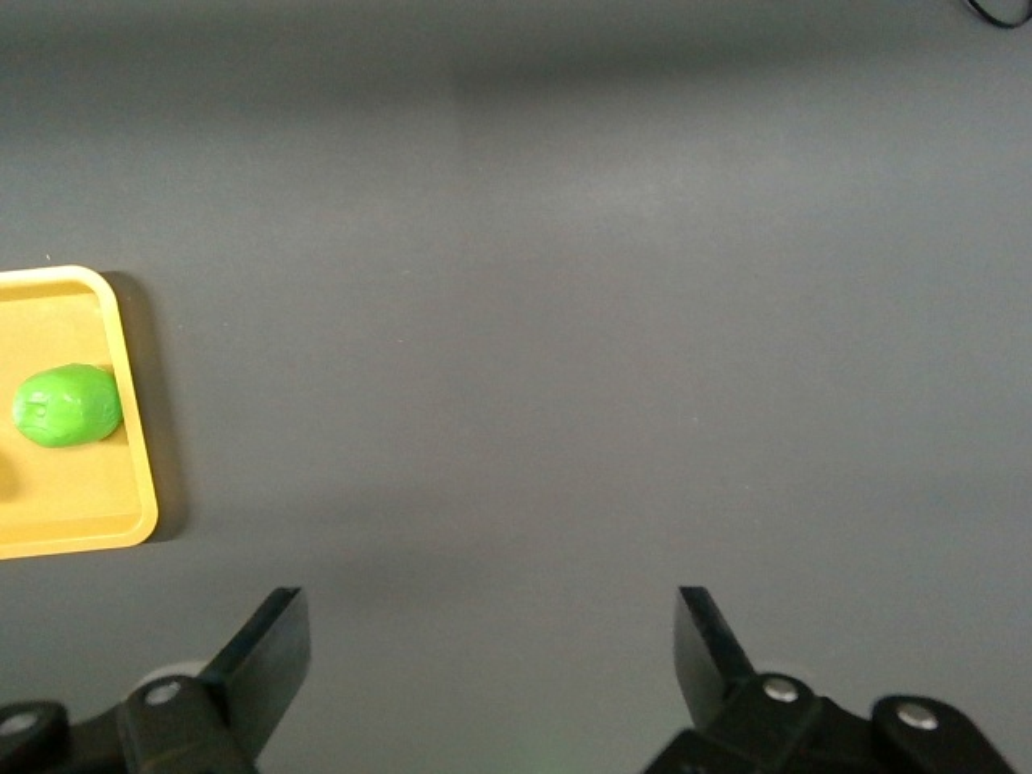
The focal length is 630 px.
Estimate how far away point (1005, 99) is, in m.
0.559
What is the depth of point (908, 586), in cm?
62.9
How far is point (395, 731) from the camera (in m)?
0.650
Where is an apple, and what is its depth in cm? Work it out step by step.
Position in the image: (65, 405)
Edge pixels: (59, 368), (73, 445)
Span in pixels = √((73 − 59)² + (445 − 368)²) = 78 px
Real span ≈ 7.0 cm
Distance from the camera = focal length × real span / span in pixels = 630 × 7.0 / 78 = 56.5 cm
